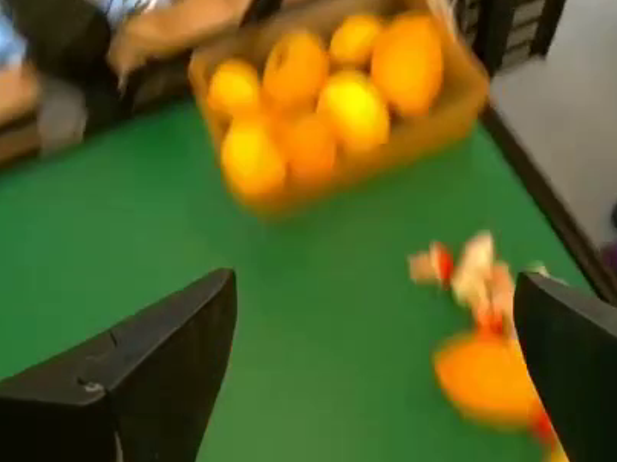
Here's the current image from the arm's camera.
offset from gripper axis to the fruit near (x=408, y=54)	right 5.8 cm, up 2.9 cm
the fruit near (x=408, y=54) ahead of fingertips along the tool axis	39.7 cm
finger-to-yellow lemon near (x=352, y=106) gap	35.8 cm
